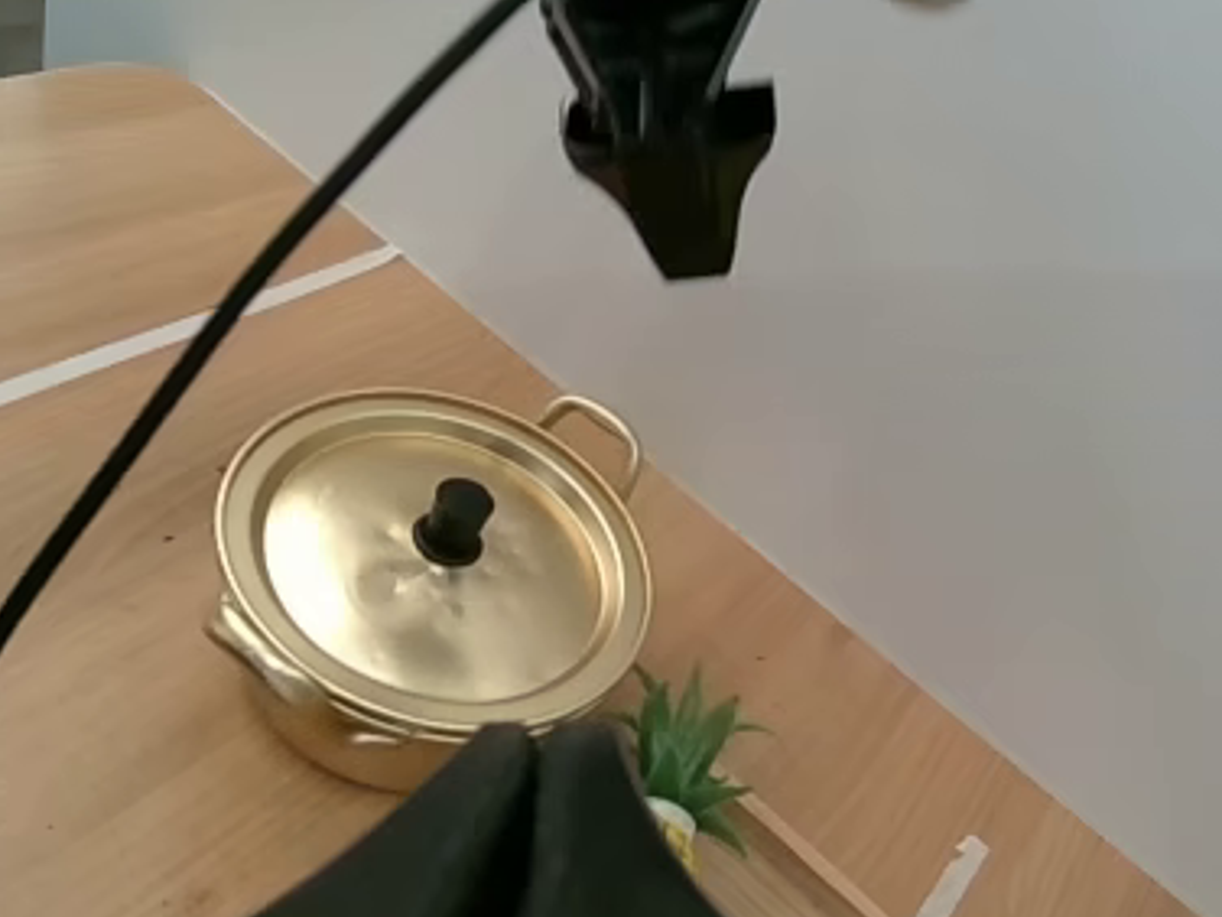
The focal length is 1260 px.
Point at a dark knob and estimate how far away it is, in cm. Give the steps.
Location: (446, 531)
Edges: (436, 560), (475, 481)
Size in the image = √((475 - 436)² + (560 - 481)²) = 88 px
Actual size ≈ 3.3 cm
Depth = focal length × actual size / size in the image = 1260 × 3.3 / 88 = 47.2 cm
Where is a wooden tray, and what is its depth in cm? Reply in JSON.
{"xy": [801, 915], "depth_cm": 50.6}
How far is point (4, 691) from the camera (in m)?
0.455
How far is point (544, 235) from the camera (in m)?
0.674
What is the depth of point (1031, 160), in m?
0.512
